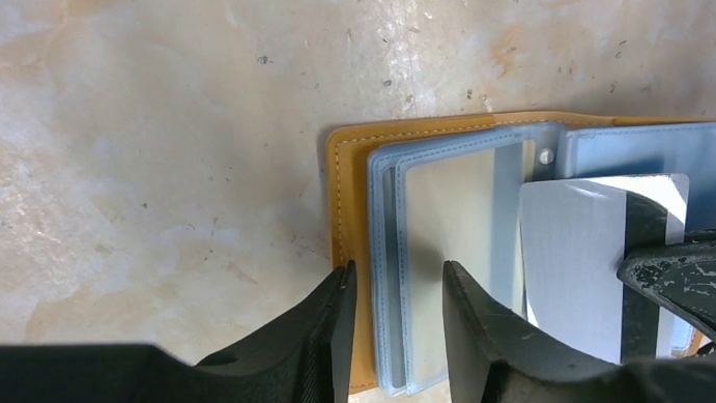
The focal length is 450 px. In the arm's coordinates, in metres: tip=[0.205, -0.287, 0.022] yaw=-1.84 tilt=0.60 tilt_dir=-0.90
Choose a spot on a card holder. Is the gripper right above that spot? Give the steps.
Card holder: pixel (345, 204)
Where the gripper would land: (394, 268)
Error right in the image ≈ -0.015 m
Error up in the image ≈ 0.024 m
Image right, in the arm's axes = (cos(yaw), sin(yaw)) = (cos(-1.84), sin(-1.84)) = (-0.266, -0.964)
Image up, in the arm's axes = (-sin(yaw), cos(yaw)) = (0.964, -0.266)
Move = error right · image right + error up · image up = -0.015 · (-0.266, -0.964) + 0.024 · (0.964, -0.266) = (0.027, 0.008) m
Goal = tip + move = (0.205, -0.287) + (0.027, 0.008) = (0.232, -0.279) m
Distance to move = √(0.027² + 0.008²) = 0.028 m
Lined up (within 0.02 m)? 0.028 ≥ 0.02, so no
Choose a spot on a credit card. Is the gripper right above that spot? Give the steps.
Credit card: pixel (573, 256)
Where the gripper would land: (394, 268)
Error right in the image ≈ 0.066 m
Error up in the image ≈ -0.003 m
Image right, in the arm's axes = (cos(yaw), sin(yaw)) = (cos(-1.84), sin(-1.84)) = (-0.266, -0.964)
Image up, in the arm's axes = (-sin(yaw), cos(yaw)) = (0.964, -0.266)
Move = error right · image right + error up · image up = 0.066 · (-0.266, -0.964) + (-0.003) · (0.964, -0.266) = (-0.020, -0.063) m
Goal = tip + move = (0.205, -0.287) + (-0.020, -0.063) = (0.185, -0.350) m
Distance to move = √((-0.020)² + (-0.063)²) = 0.066 m
Lined up (within 0.02 m)? 0.066 ≥ 0.02, so no
